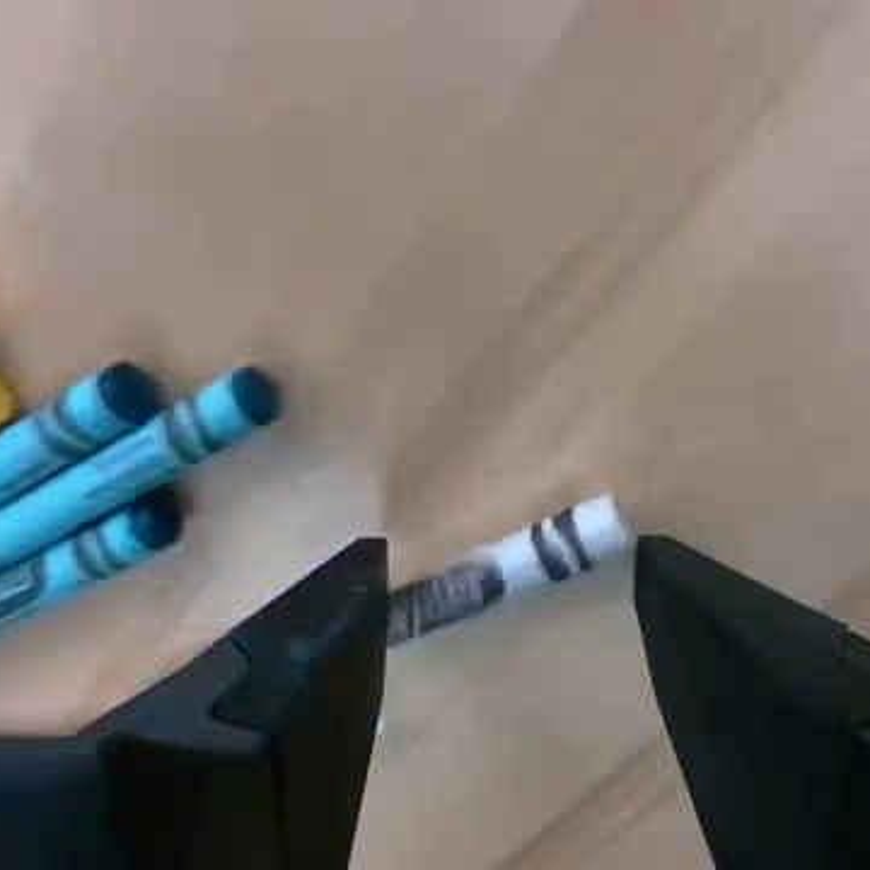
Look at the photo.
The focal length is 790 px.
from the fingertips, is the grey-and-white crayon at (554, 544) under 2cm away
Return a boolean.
true

